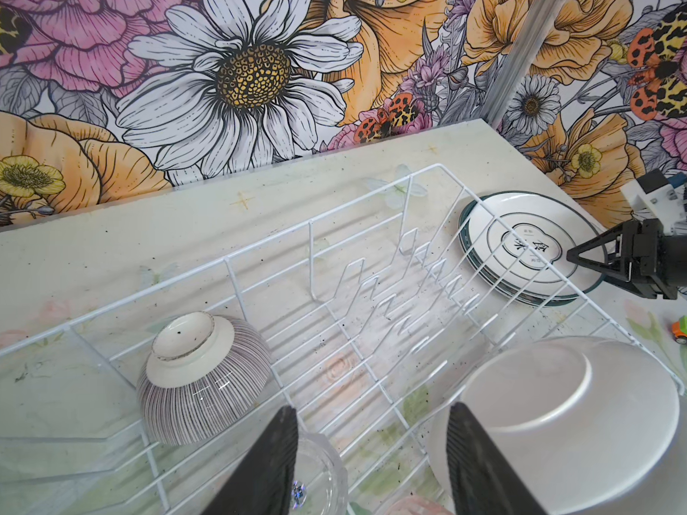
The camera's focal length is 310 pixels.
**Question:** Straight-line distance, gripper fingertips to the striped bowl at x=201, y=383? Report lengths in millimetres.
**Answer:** 211

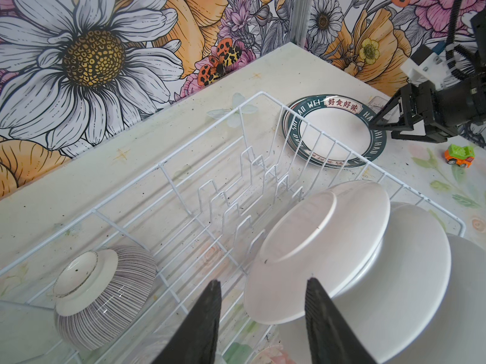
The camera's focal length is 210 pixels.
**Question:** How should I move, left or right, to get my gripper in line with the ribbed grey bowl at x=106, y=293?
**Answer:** left

